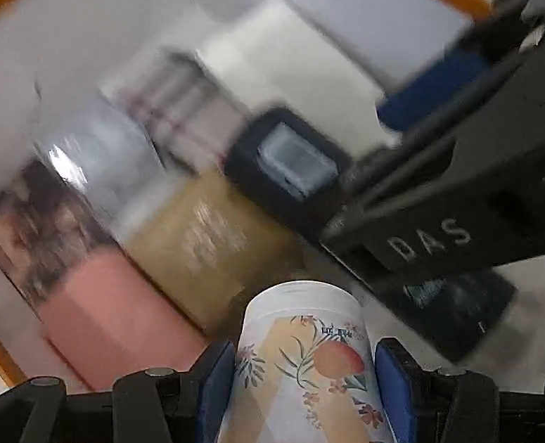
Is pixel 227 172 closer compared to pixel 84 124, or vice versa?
pixel 227 172

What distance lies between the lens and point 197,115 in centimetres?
28.1

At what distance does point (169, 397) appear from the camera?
4.16 inches

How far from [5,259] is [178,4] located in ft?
0.631

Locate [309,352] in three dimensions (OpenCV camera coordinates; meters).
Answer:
(0.009, 0.034, 0.132)

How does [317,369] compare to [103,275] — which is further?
[103,275]

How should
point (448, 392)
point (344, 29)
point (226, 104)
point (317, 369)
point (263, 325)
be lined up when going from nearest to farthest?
point (448, 392) < point (317, 369) < point (263, 325) < point (344, 29) < point (226, 104)

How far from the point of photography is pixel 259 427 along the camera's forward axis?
11.5 centimetres

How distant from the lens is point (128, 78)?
0.323m

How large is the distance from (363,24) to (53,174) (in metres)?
0.180

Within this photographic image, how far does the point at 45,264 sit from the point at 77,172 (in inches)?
1.95

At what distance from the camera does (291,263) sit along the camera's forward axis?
0.227 metres

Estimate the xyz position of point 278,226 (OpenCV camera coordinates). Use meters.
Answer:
(0.003, 0.002, 0.223)

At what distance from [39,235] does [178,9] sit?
0.569ft

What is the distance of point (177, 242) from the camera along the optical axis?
22.7 centimetres

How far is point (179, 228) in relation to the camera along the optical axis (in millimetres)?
229

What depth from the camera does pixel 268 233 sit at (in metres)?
0.224

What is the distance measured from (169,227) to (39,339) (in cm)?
7.7

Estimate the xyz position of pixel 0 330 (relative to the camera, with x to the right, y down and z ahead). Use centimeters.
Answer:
(-10.5, 4.1, 18.1)

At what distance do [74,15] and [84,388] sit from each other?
19.6 centimetres

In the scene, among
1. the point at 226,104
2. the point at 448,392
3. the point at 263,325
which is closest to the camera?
the point at 448,392

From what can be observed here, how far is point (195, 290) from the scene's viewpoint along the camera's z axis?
0.217 metres

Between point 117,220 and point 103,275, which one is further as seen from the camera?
point 117,220
